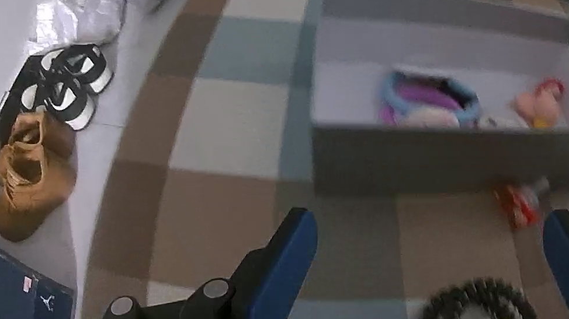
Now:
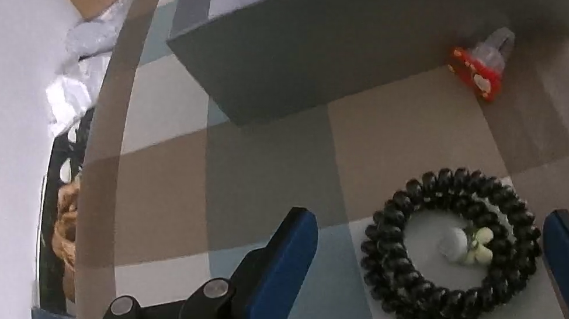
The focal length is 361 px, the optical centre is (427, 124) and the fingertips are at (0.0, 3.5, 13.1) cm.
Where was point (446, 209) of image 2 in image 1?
[480, 303]
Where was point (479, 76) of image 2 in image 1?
[519, 211]
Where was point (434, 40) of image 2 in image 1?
[497, 177]
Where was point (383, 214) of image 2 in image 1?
[439, 300]
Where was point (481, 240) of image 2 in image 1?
out of view
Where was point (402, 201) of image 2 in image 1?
[461, 296]
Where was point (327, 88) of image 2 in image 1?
[398, 187]
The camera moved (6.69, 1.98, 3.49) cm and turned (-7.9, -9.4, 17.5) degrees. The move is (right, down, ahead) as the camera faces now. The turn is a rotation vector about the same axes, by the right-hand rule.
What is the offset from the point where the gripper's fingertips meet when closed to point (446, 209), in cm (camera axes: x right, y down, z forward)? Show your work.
Same point in image 1: (480, 303)
Lens distortion: too large to triangulate
Estimated depth ~ 12.5 cm
Right of the camera = (x - centre x) * depth / focal length = (446 - 427) * 12.5 / 361 = 0.7 cm
Down from the camera = (y - centre y) * depth / focal length = (209 - 124) * 12.5 / 361 = 2.9 cm
From the fingertips = (right, down, depth) - fingertips = (0.7, 2.9, 12.5) - (0.0, 3.5, 13.1) = (0.7, -0.6, -0.6) cm
Would the fingertips close on that exact spot? yes
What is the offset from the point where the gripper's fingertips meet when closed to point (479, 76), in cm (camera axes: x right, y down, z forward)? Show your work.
Same point in image 1: (519, 211)
Lens distortion: small
Corrected for the turn = (519, 211) rotated by (7.9, 9.4, -17.5) degrees = (598, 122)
Disparity in x = 598 - 479 = 119 px
Pixels from centre = 598 - 427 = 171 px
Depth = (focal length * move right - pixels from centre * move ahead) / disparity = (361 * 6.69 - 171 * 3.49) / 119 = (2415.09 - 596.79) / 119 = 1818.3 / 119 = 15.3 cm
Right of the camera = (x - centre x) * depth / focal length = (479 - 427) * 15.3 / 361 = 2.2 cm
Down from the camera = (y - centre y) * depth / focal length = (76 - 124) * 15.3 / 361 = -2.0 cm
From the fingertips = (right, down, depth) - fingertips = (2.2, -2.0, 15.3) - (0.0, 3.5, 13.1) = (2.2, -5.5, 2.2) cm
Would the fingertips close on that exact spot? no
